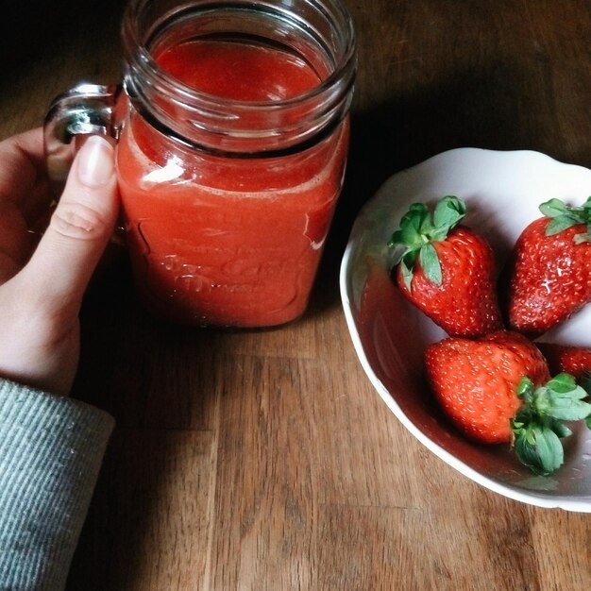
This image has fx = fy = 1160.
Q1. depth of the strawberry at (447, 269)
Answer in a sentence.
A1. Looking through the camera, the strawberry at (447, 269) is about 41.4 cm away.

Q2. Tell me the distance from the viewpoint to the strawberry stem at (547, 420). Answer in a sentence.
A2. Along the camera's viewing axis, the strawberry stem at (547, 420) is 39.5 cm out.

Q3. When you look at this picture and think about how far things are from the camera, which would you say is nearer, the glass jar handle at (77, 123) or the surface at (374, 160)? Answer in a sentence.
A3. In the comparison between the glass jar handle at (77, 123) and the surface at (374, 160), the closer to the camera is the glass jar handle at (77, 123).

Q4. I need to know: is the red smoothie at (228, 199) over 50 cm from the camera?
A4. no

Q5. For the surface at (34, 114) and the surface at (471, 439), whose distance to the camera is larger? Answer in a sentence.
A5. Between the surface at (34, 114) and the surface at (471, 439), the object deeper in the scene is the surface at (34, 114).

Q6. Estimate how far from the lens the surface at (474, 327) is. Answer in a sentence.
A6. The distance from the camera to the surface at (474, 327) is 42.8 cm.

